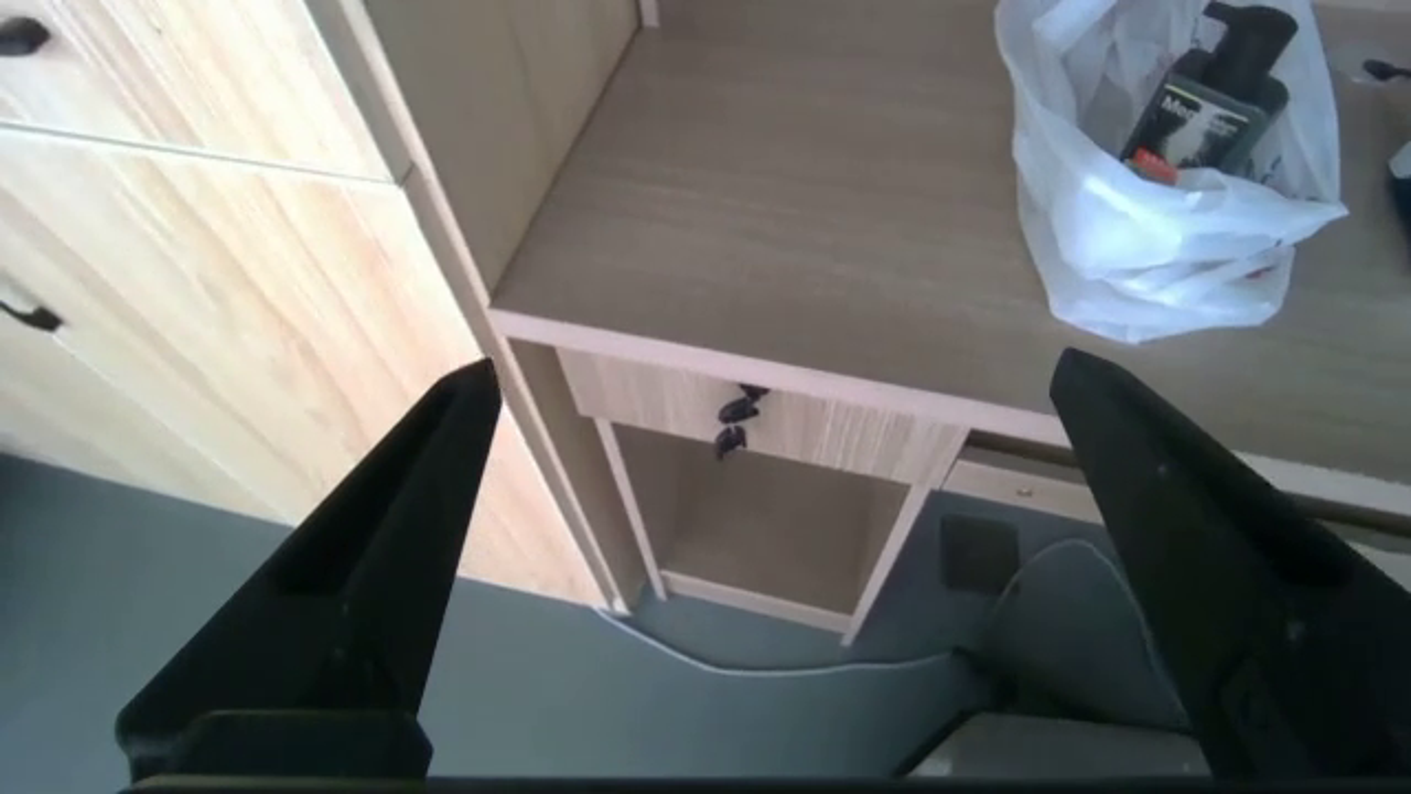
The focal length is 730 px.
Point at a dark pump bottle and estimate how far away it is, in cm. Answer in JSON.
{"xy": [1213, 100], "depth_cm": 38.1}
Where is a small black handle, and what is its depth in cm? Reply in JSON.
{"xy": [739, 415], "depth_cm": 44.3}
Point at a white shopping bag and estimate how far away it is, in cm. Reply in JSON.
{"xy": [1103, 210], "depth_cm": 35.8}
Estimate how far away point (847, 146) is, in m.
0.49
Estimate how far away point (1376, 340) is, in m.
0.41
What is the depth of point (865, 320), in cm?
42.5
